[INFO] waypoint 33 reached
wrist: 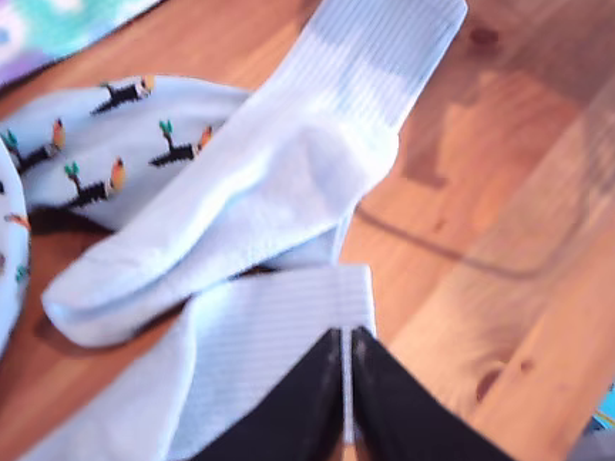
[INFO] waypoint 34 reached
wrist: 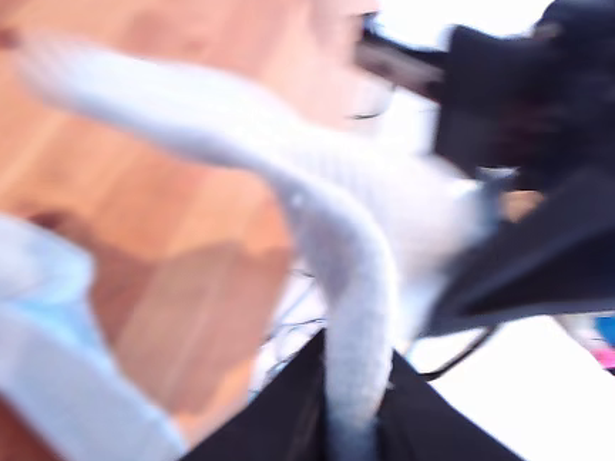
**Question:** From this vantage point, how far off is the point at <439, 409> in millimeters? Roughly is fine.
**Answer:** 96 mm.

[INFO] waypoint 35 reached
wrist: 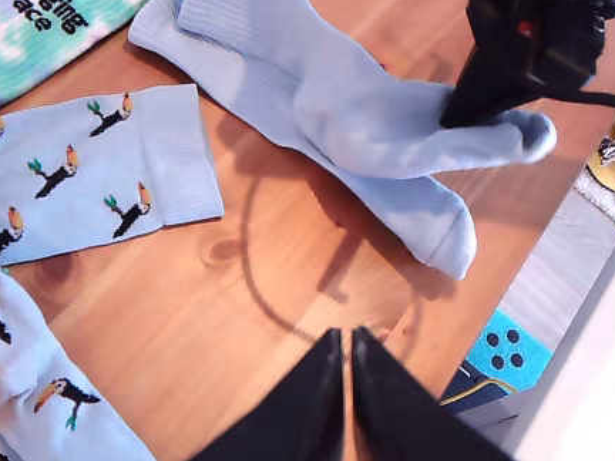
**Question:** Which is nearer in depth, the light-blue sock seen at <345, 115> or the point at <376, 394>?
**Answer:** The point at <376, 394>.

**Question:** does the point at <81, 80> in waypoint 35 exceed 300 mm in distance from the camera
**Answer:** Yes.

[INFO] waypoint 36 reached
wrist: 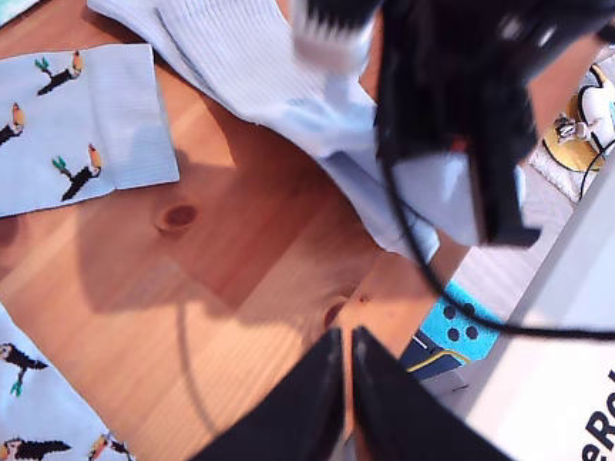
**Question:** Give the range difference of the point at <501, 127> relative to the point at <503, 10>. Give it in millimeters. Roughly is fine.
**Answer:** 38 mm.

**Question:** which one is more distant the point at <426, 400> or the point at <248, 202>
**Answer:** The point at <248, 202>.

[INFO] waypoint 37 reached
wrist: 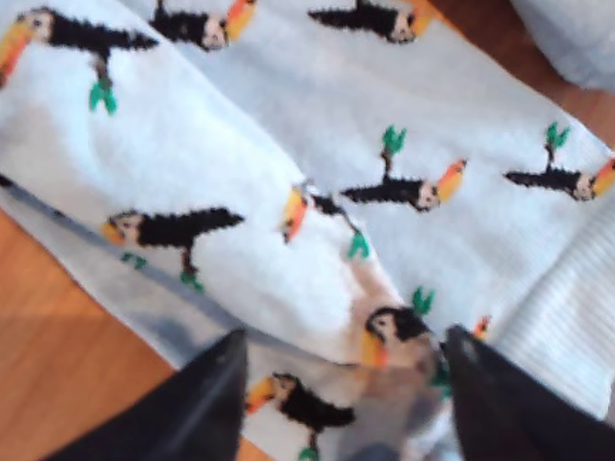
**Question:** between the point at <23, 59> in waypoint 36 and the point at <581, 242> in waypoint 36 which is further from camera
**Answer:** The point at <581, 242> in waypoint 36.

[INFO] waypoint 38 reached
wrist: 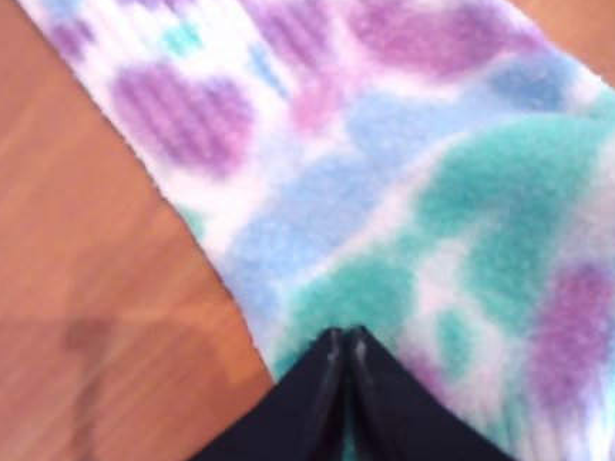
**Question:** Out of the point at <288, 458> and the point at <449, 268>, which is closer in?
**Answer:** The point at <288, 458>.

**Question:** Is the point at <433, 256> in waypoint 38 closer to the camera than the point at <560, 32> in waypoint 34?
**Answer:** Yes.

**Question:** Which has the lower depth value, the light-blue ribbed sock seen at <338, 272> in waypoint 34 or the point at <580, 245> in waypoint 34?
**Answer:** The light-blue ribbed sock seen at <338, 272> in waypoint 34.

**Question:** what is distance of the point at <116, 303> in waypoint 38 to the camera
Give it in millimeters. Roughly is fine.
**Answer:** 130 mm.

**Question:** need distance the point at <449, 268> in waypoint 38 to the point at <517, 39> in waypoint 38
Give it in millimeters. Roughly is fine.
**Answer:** 46 mm.

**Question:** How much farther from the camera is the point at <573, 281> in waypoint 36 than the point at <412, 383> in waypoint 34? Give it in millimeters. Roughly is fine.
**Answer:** 285 mm.

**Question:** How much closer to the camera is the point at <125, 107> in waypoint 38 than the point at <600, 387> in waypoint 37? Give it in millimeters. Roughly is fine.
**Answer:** 39 mm.

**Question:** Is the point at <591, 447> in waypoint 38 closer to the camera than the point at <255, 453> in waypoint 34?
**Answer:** No.

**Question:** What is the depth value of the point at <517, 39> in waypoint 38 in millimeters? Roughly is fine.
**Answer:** 123 mm.

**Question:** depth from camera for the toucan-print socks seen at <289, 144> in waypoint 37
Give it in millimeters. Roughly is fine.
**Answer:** 144 mm.

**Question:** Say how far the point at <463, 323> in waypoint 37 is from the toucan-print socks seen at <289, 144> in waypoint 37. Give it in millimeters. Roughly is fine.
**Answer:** 60 mm.

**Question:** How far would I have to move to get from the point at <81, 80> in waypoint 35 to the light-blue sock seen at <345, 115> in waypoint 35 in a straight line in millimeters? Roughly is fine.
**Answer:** 145 mm.

